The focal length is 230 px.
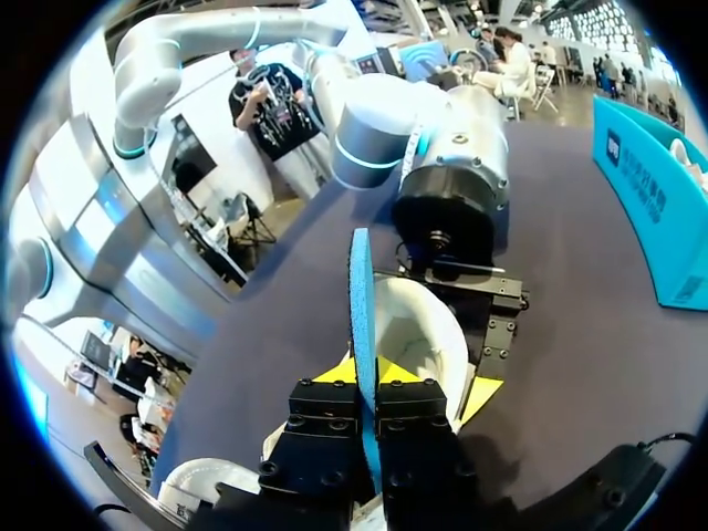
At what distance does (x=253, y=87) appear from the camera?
96.4 cm

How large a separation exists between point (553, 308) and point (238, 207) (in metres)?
2.156

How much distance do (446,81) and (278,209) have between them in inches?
97.06

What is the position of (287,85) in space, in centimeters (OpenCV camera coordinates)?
(-52.7, -119.0, 106.6)

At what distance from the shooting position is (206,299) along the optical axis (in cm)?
58.9

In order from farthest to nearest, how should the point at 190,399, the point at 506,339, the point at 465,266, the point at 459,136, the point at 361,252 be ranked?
the point at 190,399 → the point at 459,136 → the point at 465,266 → the point at 506,339 → the point at 361,252

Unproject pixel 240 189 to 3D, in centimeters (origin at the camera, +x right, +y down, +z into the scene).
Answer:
(-166.6, -106.2, 255.0)

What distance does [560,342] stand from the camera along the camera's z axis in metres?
0.152

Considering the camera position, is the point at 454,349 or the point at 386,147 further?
the point at 386,147

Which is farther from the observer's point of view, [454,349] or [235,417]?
[235,417]

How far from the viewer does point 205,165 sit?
5.989 ft

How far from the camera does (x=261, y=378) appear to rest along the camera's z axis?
0.814 feet

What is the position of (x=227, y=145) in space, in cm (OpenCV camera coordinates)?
(-177.8, -158.1, 220.0)

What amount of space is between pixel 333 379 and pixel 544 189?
1.269 ft

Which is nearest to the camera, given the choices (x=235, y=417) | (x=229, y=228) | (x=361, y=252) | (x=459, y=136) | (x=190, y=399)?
(x=361, y=252)

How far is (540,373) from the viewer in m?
0.146

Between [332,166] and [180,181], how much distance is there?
8.031ft

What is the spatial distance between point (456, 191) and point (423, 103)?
174mm

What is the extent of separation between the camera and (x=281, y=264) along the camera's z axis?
0.393 m

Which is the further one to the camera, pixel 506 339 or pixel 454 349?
pixel 506 339

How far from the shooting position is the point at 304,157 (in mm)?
1386

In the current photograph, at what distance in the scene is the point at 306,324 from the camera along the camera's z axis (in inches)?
11.05

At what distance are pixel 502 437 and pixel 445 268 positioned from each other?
148 millimetres
